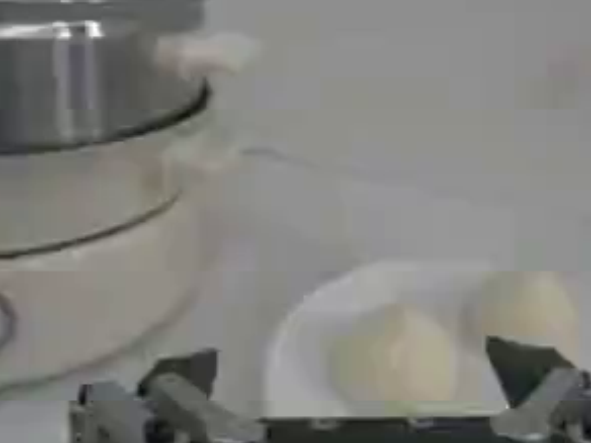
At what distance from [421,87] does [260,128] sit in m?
0.197

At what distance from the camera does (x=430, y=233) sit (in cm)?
61.3

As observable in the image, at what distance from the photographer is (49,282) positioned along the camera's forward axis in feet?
1.171

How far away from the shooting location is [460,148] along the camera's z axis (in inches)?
28.39

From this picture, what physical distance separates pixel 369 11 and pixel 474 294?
1.169 feet

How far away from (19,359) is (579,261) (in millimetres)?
464

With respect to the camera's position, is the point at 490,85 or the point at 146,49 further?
the point at 490,85

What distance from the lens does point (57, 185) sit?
0.341m

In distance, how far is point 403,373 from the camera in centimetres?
38.6

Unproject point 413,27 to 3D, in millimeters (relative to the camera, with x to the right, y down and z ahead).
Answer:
(125, -204, 681)

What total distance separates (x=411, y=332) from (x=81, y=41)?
24.8cm

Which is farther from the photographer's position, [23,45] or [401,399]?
[401,399]

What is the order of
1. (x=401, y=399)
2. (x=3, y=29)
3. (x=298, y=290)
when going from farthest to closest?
1. (x=298, y=290)
2. (x=401, y=399)
3. (x=3, y=29)

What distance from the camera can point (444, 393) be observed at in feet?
1.271

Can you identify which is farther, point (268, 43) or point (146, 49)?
point (268, 43)

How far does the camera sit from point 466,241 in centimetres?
60.5

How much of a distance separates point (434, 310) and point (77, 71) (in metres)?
0.283

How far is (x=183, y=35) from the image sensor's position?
37.0 centimetres

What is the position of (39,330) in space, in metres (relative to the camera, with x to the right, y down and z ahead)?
(-0.139, 0.059, 0.366)

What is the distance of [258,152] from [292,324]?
0.385 metres

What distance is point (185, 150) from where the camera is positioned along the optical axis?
39.1cm

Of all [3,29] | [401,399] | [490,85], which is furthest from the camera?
[490,85]

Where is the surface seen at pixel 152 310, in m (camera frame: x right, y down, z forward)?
(-0.087, 0.054, 0.412)
